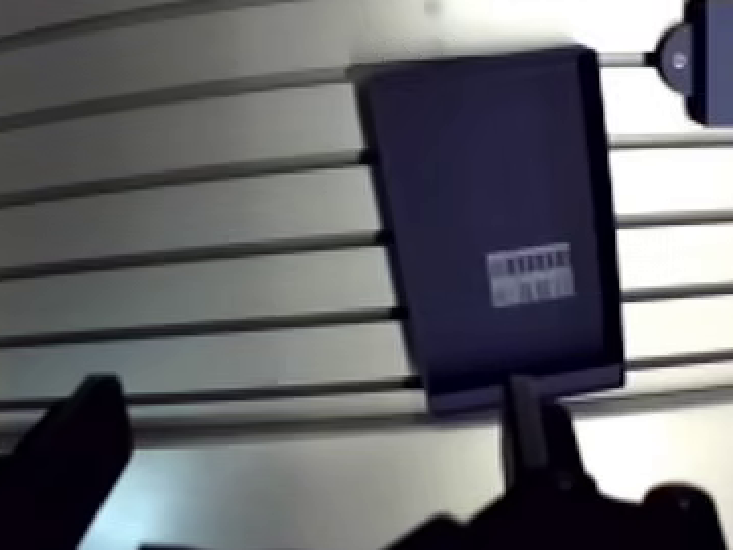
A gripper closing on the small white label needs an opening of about 3.4 cm.
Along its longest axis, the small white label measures 5.0 cm.
